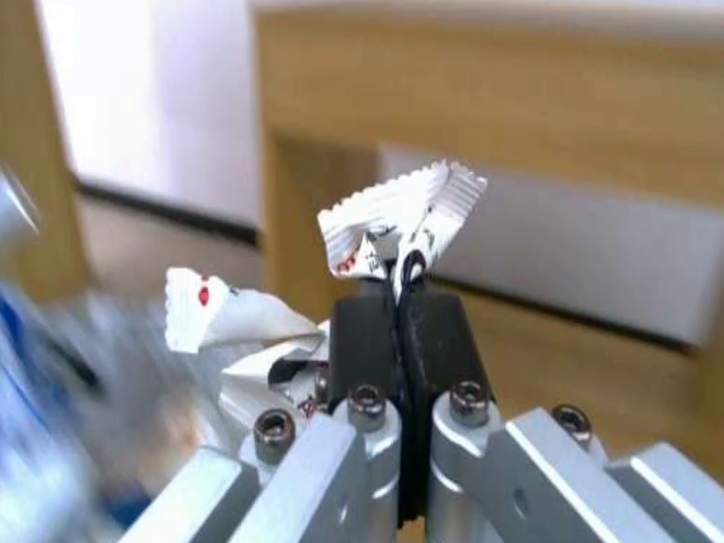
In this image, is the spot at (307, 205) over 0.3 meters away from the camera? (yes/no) Yes.
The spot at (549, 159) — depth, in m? About 0.417 meters.
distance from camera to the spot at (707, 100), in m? 0.361 meters, roughly.
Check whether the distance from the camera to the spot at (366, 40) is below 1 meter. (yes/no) Yes.
